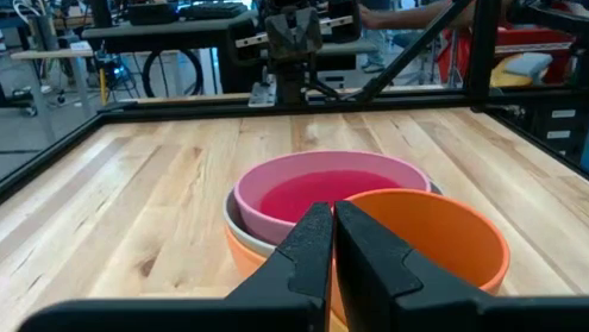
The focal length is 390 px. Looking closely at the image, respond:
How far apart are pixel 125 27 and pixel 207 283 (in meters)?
0.916

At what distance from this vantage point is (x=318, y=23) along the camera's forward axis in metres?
0.531

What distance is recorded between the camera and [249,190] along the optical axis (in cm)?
31.9

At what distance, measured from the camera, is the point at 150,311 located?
3.4 centimetres

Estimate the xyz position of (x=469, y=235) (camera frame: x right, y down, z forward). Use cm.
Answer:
(8.1, 3.2, 17.8)

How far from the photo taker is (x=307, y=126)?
68.3 centimetres

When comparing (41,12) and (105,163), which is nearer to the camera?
(105,163)

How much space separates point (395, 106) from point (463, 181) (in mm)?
301

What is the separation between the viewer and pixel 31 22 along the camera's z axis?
2589mm

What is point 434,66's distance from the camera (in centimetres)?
318.0

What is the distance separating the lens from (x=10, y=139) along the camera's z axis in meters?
3.159

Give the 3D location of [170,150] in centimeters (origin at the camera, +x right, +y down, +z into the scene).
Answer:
(-19.6, -2.5, 61.4)

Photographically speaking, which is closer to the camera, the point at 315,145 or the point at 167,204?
the point at 167,204

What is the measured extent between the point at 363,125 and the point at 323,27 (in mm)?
194

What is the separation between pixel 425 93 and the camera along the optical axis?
78.6 cm

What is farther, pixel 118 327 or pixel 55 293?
pixel 55 293

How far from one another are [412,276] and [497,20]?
73.7 cm

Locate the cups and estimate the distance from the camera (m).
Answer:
(437,236), 0.194 m
